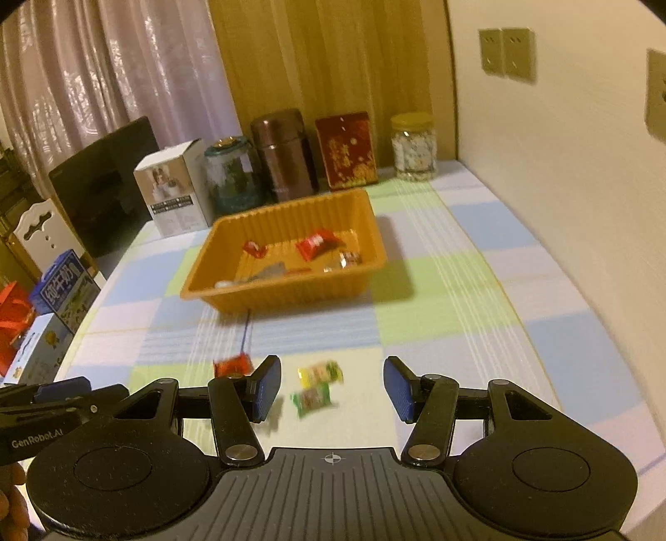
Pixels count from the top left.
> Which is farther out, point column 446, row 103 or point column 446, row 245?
point column 446, row 103
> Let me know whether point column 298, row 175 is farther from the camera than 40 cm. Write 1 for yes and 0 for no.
1
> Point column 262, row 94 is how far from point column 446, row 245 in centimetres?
49.8 cm
